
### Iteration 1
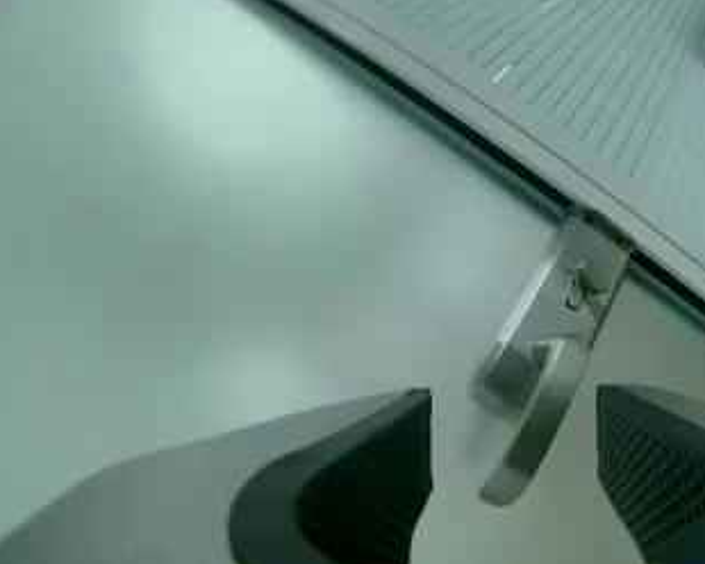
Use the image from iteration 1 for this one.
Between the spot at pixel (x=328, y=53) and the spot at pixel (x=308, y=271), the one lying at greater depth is the spot at pixel (x=328, y=53).

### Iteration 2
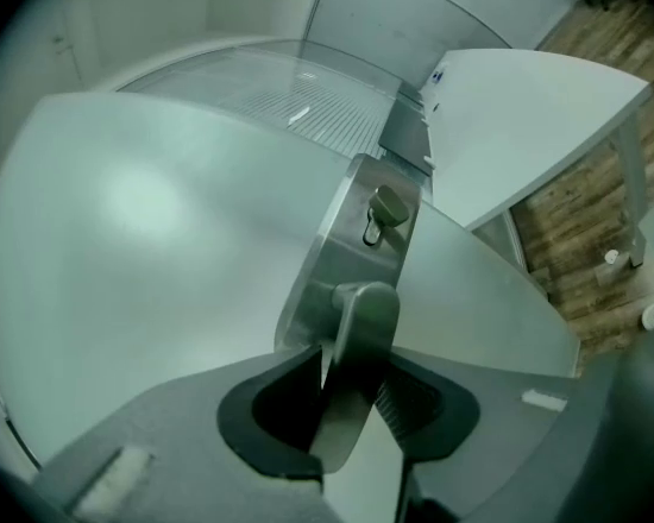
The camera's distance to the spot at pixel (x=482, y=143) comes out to 33cm.
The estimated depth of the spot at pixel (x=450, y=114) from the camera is 55cm.
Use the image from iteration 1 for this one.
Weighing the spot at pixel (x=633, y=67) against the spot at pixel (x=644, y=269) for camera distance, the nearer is the spot at pixel (x=644, y=269).
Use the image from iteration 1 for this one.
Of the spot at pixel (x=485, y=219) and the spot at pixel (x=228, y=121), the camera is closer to the spot at pixel (x=485, y=219).
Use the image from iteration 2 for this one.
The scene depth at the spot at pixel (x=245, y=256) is 32cm.
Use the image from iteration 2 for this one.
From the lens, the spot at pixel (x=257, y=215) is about 35cm away.
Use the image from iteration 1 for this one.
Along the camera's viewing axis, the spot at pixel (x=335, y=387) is 25cm out.
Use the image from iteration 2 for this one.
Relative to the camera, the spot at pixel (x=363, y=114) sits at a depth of 66cm.
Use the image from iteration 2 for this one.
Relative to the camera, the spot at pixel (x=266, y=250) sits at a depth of 33cm.
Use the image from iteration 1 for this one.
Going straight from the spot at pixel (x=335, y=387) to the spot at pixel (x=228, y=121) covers 24cm.
